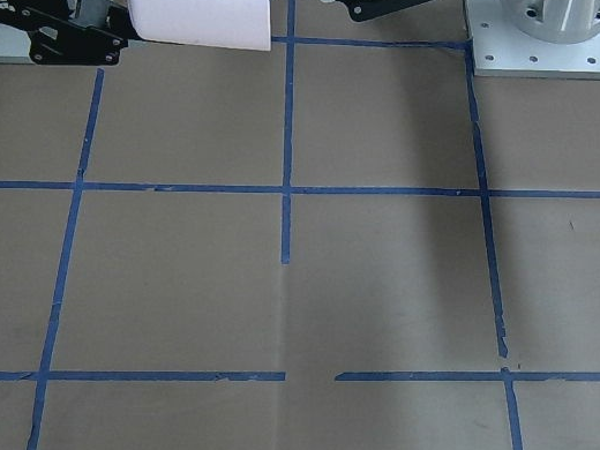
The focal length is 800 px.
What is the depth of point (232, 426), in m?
0.825
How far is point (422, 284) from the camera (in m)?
0.911
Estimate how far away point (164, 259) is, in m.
0.916
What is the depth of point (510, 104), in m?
1.051
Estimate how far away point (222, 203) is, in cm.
95.3
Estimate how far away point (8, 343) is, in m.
0.858
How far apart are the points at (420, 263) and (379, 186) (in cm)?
11.5
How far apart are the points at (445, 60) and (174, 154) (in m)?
0.385
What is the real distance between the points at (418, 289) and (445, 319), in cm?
4.6
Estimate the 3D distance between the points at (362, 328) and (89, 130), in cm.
42.6
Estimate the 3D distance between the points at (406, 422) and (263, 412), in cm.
14.9
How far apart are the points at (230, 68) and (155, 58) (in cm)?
10.2
